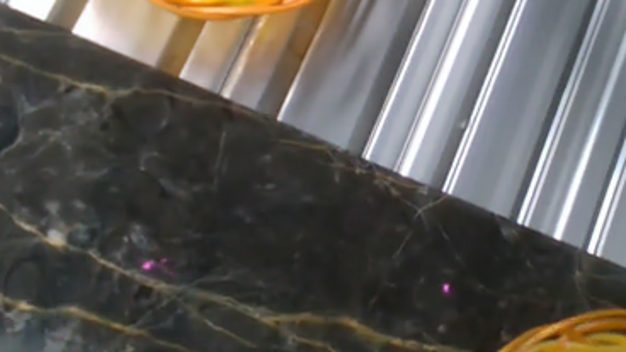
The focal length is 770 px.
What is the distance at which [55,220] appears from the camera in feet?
0.932

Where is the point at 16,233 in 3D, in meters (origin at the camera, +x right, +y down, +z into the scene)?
(-0.102, 0.020, 0.281)

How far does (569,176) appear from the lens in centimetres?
34.2

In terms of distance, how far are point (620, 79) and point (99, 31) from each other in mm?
233

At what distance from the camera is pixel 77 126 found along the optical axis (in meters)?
0.290

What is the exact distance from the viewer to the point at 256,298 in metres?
0.298

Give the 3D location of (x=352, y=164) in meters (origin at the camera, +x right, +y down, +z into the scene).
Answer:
(0.016, -0.005, 0.314)

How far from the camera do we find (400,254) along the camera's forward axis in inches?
12.40

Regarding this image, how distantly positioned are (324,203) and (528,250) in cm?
9.5

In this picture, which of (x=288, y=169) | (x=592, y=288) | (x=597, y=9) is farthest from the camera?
(x=597, y=9)

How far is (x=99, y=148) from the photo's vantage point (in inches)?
11.44

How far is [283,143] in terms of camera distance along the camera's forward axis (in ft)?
1.009

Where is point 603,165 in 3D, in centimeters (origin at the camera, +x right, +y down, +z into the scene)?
(13.6, -0.5, 34.8)

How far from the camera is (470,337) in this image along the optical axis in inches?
12.53

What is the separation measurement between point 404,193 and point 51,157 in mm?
134

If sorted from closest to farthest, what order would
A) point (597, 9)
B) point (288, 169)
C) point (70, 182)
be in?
point (70, 182), point (288, 169), point (597, 9)

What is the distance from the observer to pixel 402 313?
312 mm

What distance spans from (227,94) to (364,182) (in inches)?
2.55

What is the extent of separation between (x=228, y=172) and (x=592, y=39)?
184 millimetres

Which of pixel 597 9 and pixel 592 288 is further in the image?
pixel 597 9

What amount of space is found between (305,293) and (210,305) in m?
0.037

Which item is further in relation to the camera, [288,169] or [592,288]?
[592,288]

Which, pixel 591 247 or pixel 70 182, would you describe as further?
pixel 591 247
